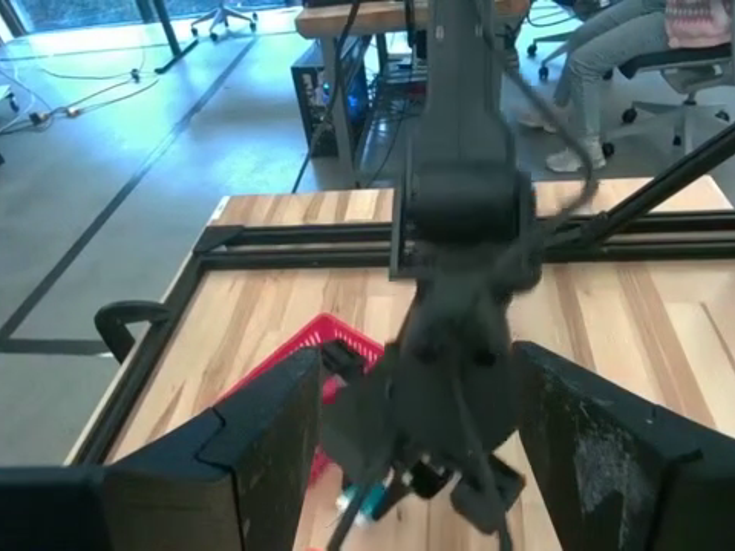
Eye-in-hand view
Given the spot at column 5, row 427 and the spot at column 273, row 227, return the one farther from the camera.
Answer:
Probably the spot at column 5, row 427.
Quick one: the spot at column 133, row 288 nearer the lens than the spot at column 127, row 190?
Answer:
Yes
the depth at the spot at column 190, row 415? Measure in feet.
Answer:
1.7 ft from the camera.
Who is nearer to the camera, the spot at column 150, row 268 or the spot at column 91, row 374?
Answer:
The spot at column 91, row 374 is closer.
